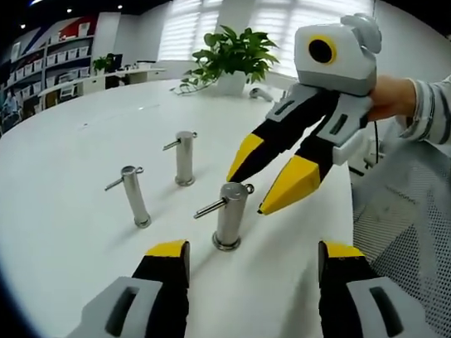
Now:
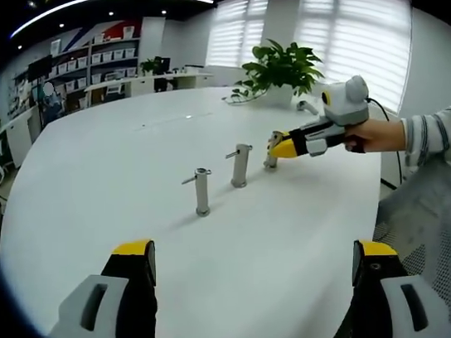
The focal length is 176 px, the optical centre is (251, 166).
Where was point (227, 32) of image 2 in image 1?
[181, 25]
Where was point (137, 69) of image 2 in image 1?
[89, 68]
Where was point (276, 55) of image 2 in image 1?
[229, 41]
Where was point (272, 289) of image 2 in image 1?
[242, 314]
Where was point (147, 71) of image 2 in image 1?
[99, 70]
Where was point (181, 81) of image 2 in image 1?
[132, 78]
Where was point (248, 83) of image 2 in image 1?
[198, 72]
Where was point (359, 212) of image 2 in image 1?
[331, 201]
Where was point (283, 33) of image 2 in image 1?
[237, 24]
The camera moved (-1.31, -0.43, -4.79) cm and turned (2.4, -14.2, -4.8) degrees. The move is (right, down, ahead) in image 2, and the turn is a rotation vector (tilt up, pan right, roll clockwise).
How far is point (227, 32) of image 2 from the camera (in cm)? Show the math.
Same point in image 1: (181, 25)
Lens distortion: too large to triangulate
Depth ~ 295.8 cm
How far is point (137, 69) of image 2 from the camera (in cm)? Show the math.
Same point in image 1: (89, 68)
Lens distortion: too large to triangulate
Depth ~ 350.1 cm
